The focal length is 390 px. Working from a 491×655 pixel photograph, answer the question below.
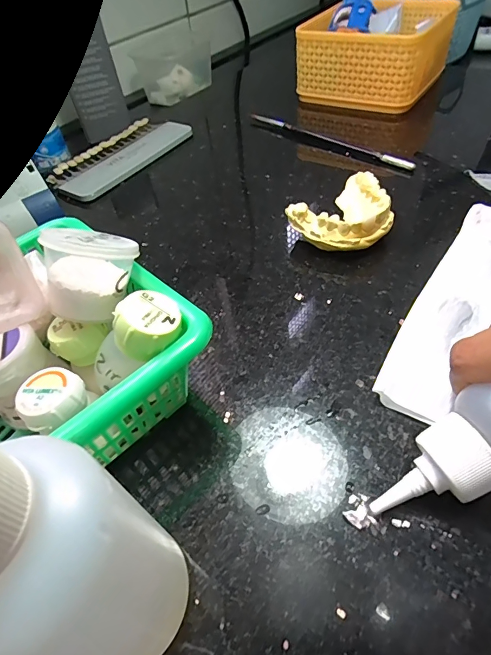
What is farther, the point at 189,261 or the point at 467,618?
the point at 189,261

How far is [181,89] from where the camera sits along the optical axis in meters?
0.512

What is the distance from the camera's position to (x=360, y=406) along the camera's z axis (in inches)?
7.29

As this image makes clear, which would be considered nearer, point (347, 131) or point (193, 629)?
point (193, 629)

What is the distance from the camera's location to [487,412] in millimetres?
140

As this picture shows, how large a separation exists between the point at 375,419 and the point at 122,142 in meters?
0.373

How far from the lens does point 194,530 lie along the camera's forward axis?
158 millimetres

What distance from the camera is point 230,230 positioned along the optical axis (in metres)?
0.291

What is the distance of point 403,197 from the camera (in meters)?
0.293

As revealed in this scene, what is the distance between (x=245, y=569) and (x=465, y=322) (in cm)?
16.2

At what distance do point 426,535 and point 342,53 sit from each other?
41.3 cm

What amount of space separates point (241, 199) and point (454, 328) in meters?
0.189

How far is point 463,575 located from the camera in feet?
0.457

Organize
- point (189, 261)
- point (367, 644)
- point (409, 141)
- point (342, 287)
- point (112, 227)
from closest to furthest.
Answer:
point (367, 644), point (342, 287), point (189, 261), point (112, 227), point (409, 141)

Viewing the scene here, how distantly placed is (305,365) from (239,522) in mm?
83

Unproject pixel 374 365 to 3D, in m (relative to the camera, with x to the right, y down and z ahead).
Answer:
(0.066, 0.020, 0.201)

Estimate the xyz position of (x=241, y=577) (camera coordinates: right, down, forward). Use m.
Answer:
(-0.002, 0.093, 0.146)

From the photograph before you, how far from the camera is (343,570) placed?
5.68 inches

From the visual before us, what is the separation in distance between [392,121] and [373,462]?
1.175ft

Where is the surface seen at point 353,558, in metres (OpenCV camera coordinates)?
(0.040, 0.086, 0.146)

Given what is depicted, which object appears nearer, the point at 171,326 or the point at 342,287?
the point at 171,326

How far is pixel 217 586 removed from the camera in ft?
0.475

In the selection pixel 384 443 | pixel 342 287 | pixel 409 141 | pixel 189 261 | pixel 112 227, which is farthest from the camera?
pixel 409 141
